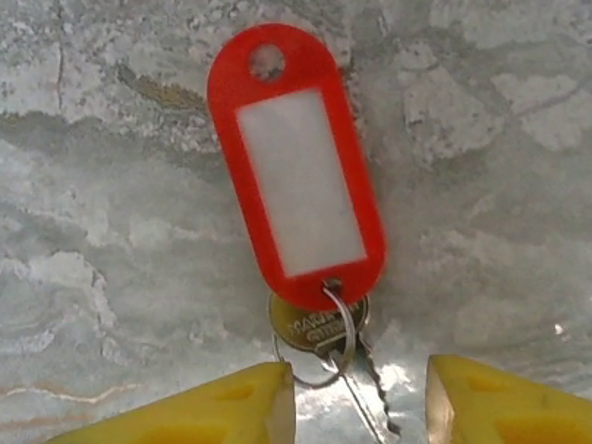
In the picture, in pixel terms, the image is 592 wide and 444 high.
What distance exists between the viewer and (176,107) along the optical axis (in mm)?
99

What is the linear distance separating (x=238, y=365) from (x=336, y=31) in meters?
0.064

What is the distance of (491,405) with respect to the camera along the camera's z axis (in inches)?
2.89

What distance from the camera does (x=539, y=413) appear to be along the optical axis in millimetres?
71

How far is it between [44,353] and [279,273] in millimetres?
52

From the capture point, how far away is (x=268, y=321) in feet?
0.353

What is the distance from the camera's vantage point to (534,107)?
8.7cm

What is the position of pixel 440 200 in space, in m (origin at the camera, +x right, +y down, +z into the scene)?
(0.024, -0.004, 0.095)

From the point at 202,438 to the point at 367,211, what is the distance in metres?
0.043

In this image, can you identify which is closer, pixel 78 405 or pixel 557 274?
pixel 557 274

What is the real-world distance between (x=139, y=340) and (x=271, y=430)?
0.045m

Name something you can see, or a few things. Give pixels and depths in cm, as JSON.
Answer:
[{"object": "red-tagged key", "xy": [299, 170], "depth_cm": 9.8}]

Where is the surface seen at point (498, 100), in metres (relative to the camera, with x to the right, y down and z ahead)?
(0.033, -0.019, 0.088)

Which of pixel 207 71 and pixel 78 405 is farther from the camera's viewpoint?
pixel 78 405

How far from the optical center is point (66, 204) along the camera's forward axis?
0.356ft

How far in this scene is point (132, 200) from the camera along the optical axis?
0.347 ft

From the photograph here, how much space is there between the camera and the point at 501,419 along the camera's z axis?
0.232ft
